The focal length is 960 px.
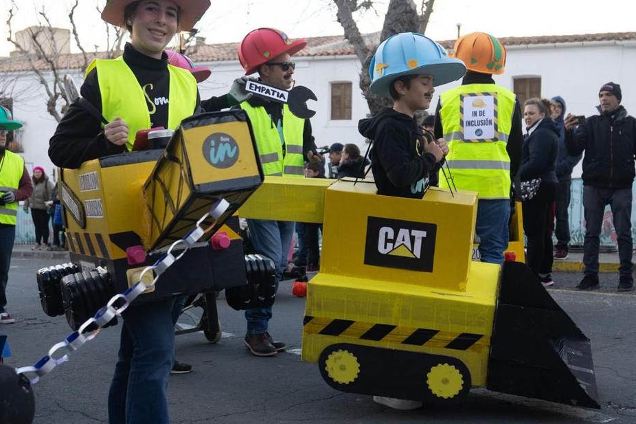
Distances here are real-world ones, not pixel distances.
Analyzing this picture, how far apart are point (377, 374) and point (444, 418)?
0.39 m

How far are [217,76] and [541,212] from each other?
28416 mm

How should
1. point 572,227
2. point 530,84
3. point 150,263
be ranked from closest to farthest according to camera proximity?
1. point 150,263
2. point 572,227
3. point 530,84

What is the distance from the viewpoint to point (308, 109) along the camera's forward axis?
830 cm

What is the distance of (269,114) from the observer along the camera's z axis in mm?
7004

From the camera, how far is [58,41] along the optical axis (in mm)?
46364

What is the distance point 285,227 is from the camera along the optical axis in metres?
8.04

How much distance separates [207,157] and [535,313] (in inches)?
90.9

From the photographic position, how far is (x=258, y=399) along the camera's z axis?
5316 millimetres

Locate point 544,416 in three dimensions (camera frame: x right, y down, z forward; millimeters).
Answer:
(1107, 997, 4712)

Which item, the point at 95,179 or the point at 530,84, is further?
the point at 530,84

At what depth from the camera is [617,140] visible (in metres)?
9.87

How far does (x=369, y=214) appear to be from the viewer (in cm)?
474

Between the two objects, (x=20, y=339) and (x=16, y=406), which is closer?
(x=16, y=406)

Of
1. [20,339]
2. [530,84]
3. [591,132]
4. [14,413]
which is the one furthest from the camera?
[530,84]

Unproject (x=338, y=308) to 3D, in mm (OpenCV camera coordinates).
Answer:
(100, 472, 4744)

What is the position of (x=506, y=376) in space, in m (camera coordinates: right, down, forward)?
(0.92, 0.80, 4.69)

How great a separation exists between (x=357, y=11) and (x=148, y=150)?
49.7 ft

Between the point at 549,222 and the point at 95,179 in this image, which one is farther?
the point at 549,222

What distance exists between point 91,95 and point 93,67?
0.15 metres

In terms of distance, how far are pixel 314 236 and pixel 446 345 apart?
25.4 ft

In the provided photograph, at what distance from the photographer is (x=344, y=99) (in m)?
35.8

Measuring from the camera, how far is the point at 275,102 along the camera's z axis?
6831mm
